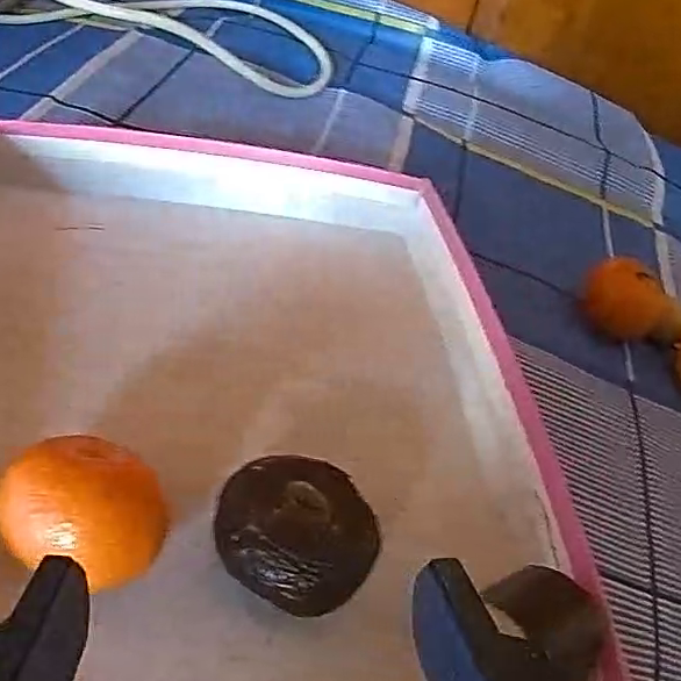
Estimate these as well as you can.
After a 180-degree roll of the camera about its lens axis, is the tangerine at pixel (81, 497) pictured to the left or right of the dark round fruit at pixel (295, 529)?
Right
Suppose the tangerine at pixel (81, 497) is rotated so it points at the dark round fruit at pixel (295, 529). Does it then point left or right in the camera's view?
Right
